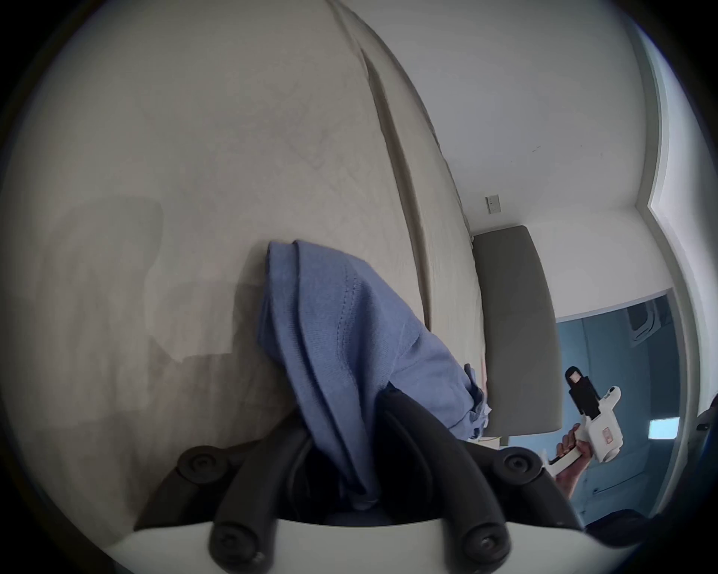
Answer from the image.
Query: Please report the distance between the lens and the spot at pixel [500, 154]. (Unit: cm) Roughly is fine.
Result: 98 cm, roughly.
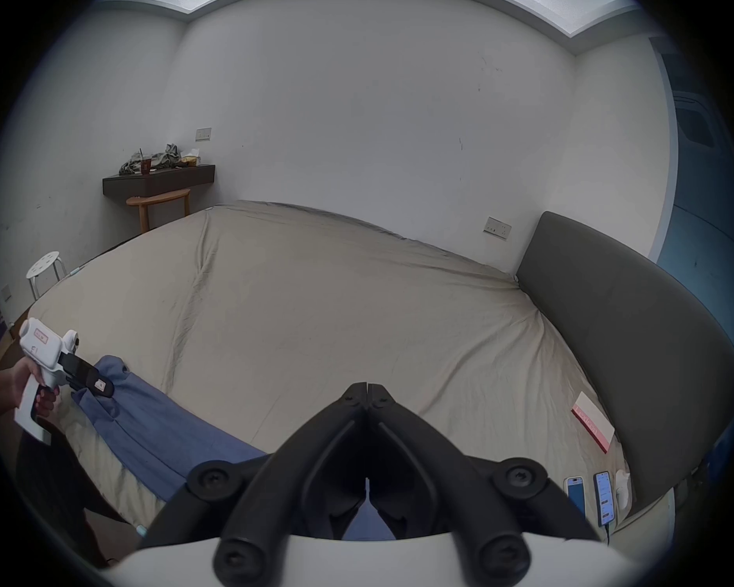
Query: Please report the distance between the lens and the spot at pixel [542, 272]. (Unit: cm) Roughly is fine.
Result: 100 cm, roughly.
